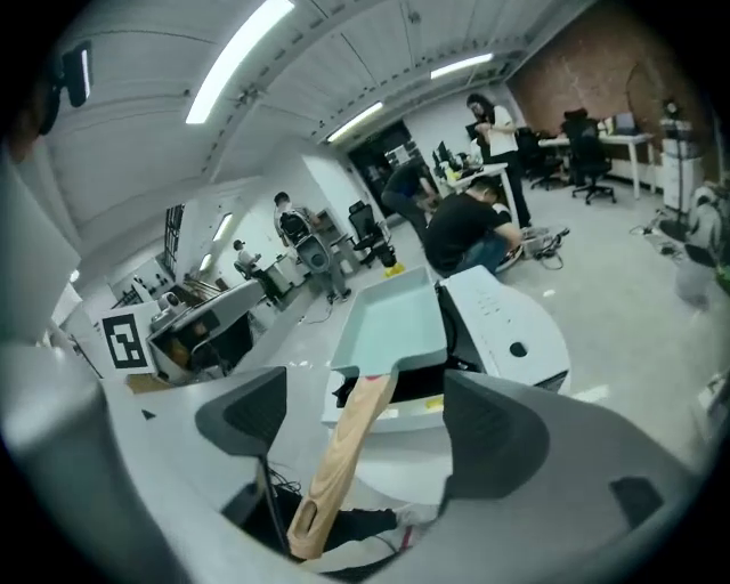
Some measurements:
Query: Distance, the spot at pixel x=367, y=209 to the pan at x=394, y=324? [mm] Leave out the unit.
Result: 2949
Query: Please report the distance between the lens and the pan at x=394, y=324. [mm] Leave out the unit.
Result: 266
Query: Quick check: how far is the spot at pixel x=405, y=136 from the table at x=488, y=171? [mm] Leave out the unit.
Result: 3582
